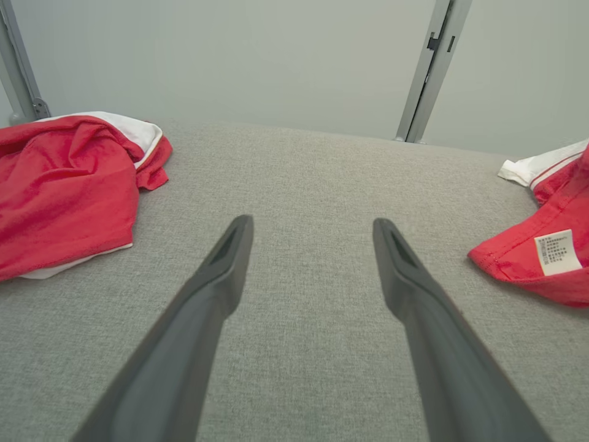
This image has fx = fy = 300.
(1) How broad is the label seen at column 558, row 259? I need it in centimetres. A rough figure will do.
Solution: Around 3 centimetres across.
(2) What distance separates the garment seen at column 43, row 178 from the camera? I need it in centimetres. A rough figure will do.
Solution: I'd estimate 22 centimetres.
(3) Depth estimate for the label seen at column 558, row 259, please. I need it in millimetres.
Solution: It's about 217 millimetres away.
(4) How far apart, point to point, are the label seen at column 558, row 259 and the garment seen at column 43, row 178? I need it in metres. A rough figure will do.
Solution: roughly 0.39 metres
